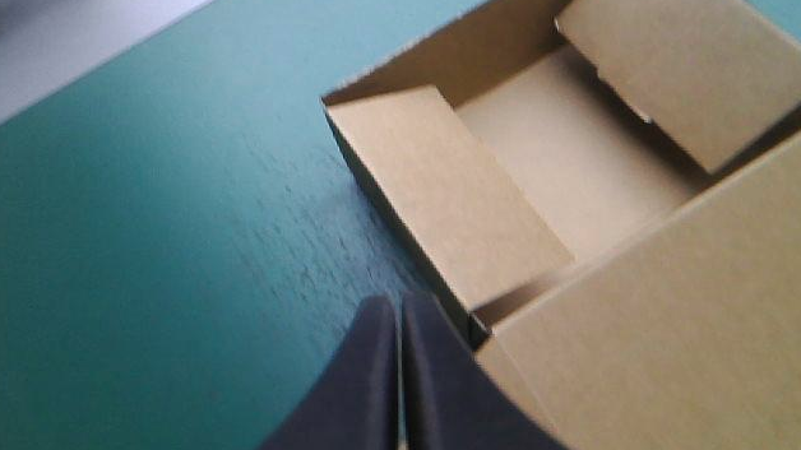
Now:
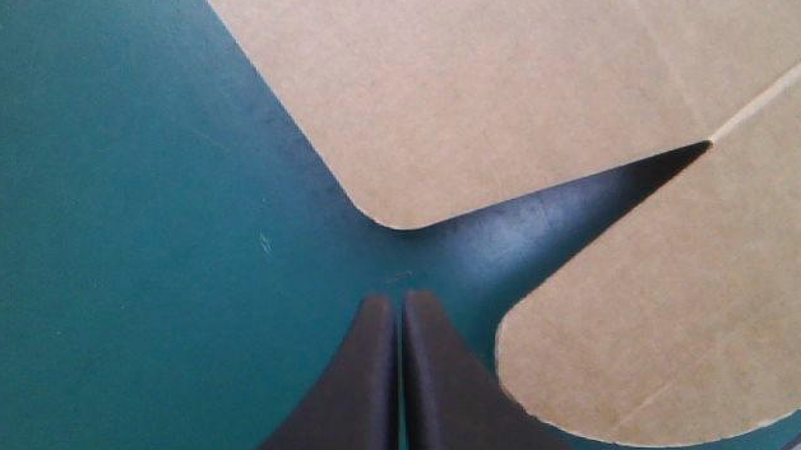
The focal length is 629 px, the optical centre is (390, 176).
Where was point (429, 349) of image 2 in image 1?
on the gripper
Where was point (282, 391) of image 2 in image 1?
out of view
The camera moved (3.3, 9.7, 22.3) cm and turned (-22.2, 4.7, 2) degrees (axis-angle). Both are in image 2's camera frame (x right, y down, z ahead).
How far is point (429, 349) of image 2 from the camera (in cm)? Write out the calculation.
Same point in image 1: it moves with the camera, so can't triangulate
Estimated depth ≈ 9.3 cm
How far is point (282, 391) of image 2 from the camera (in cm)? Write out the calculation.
Same point in image 1: out of view, so can't triangulate
Estimated depth ≈ 22.6 cm
